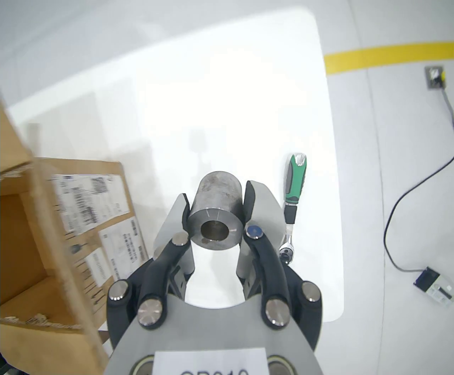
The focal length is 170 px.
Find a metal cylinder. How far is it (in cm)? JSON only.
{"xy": [216, 215], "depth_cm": 10.0}
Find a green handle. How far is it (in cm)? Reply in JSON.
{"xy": [298, 162], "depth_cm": 28.2}
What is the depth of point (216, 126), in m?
0.311
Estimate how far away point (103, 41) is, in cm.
31.1
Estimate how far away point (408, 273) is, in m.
0.868
